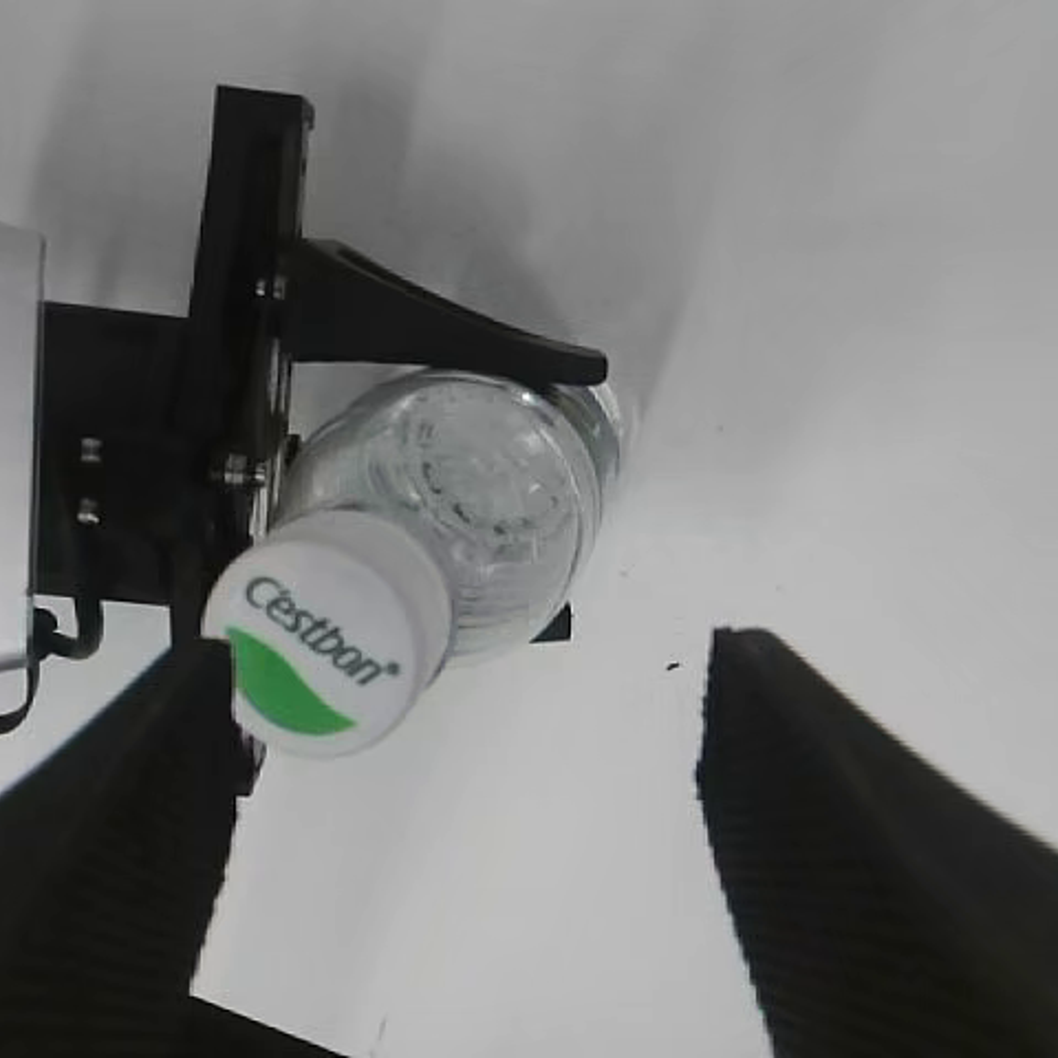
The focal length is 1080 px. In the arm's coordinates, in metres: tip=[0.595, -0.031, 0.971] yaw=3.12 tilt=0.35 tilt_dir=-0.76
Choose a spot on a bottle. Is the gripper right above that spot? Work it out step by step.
Bottle: pixel (439, 512)
Where the gripper would land: (579, 541)
Error right in the image: about -0.022 m
Error up in the image: about 0.008 m
Image right, in the arm's axes = (cos(yaw), sin(yaw)) = (cos(3.12), sin(3.12)) = (-1.000, 0.022)
Image up, in the arm's axes = (-sin(yaw), cos(yaw)) = (-0.022, -1.000)
Move = error right * image right + error up * image up = -0.022 * (-1.000, 0.022) + 0.008 * (-0.022, -1.000) = (0.022, -0.008) m
Goal = tip + move = (0.595, -0.031) + (0.022, -0.008) = (0.617, -0.039) m
Distance to move = sqrt(0.022^2 + (-0.008)^2) = 0.023 m
Lined up (within 0.02 m)? 0.023 >= 0.02, so no
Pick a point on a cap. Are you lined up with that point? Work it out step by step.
Cap: pixel (331, 616)
Where the gripper would land: (579, 541)
Error right in the image: about -0.020 m
Error up in the image: about 0.008 m (measured parallel to the ground, though from here the point appears below the landing spot)
Image right, in the arm's axes = (cos(yaw), sin(yaw)) = (cos(3.12), sin(3.12)) = (-1.000, 0.022)
Image up, in the arm's axes = (-sin(yaw), cos(yaw)) = (-0.022, -1.000)
Move = error right * image right + error up * image up = -0.020 * (-1.000, 0.022) + 0.008 * (-0.022, -1.000) = (0.020, -0.008) m
Goal = tip + move = (0.595, -0.031) + (0.020, -0.008) = (0.615, -0.039) m
Distance to move = sqrt(0.020^2 + (-0.008)^2) = 0.022 m
Lined up (within 0.02 m)? 0.022 >= 0.02, so no
